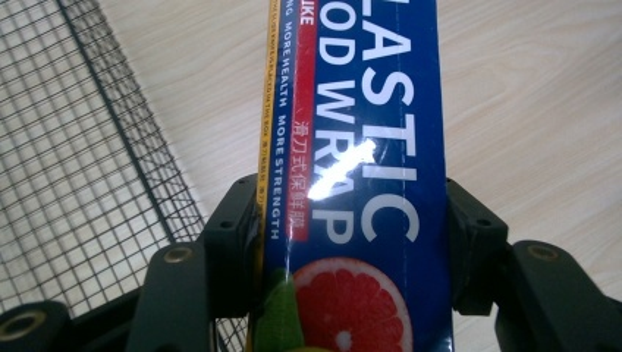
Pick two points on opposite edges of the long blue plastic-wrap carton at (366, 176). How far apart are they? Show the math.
Physical span ≈ 4.9 cm
Edges: (260, 176), (445, 176)
Span in the image = 445 − 260 = 185 px
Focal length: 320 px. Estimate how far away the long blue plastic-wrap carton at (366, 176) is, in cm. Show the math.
Distance from the camera = focal length × physical span ÷ span in the image = 320 × 4.9 ÷ 185 = 8.5 cm
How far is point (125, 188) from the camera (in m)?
0.246
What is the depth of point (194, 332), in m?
0.049
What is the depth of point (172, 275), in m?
0.062
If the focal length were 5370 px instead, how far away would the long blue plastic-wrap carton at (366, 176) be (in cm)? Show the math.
Distance from the camera = focal length × physical span ÷ span in the image = 5370 × 4.9 ÷ 185 = 142.2 cm
